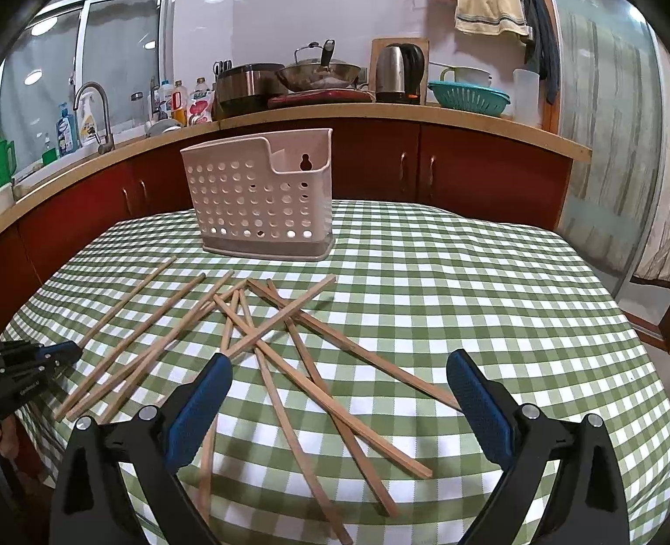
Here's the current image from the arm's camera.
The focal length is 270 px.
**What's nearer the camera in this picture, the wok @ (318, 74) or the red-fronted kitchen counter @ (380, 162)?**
red-fronted kitchen counter

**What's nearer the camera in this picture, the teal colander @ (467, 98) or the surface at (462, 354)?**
surface at (462, 354)

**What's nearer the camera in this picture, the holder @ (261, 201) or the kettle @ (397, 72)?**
holder

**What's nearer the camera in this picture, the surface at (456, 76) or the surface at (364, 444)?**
surface at (364, 444)

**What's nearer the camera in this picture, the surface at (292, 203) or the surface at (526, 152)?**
surface at (292, 203)

